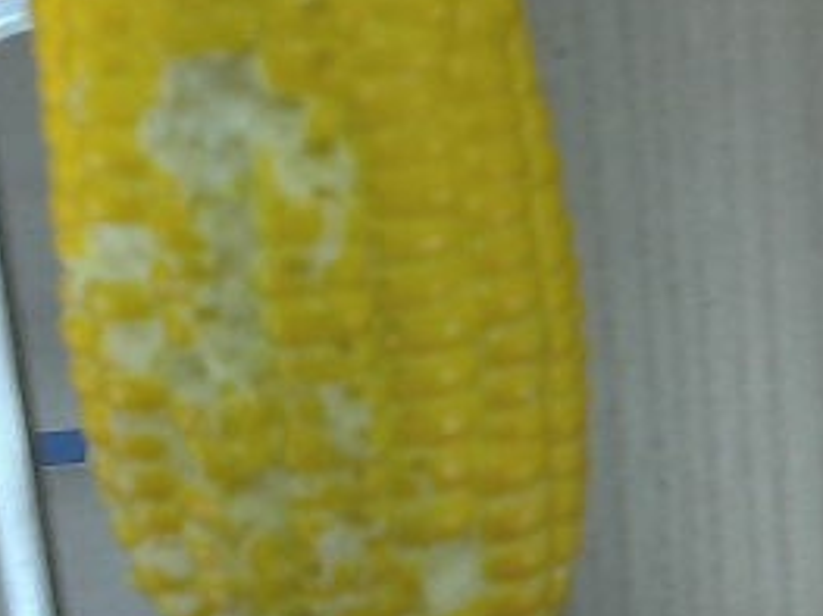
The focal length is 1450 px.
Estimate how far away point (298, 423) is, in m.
0.12
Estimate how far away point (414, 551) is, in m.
0.12
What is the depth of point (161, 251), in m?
0.12
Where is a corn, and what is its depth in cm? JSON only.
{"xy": [320, 308], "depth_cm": 11.6}
